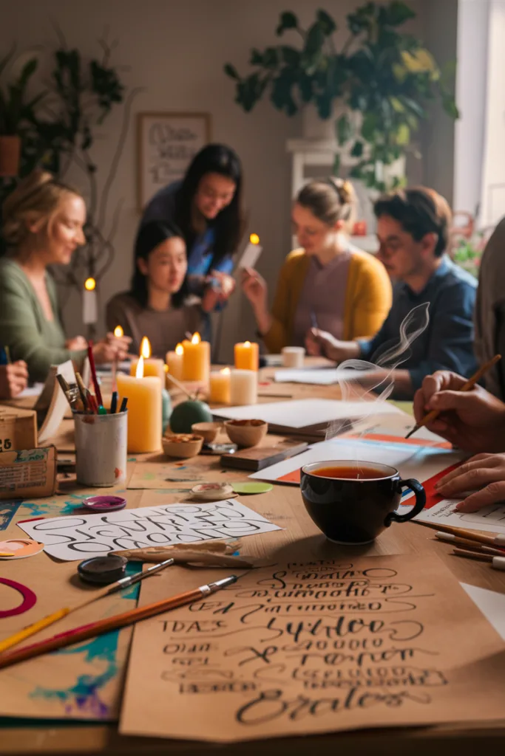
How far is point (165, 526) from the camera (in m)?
0.832
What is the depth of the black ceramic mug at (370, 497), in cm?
75.8
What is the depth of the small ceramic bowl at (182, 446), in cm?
119.8
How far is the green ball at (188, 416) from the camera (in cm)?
135.4
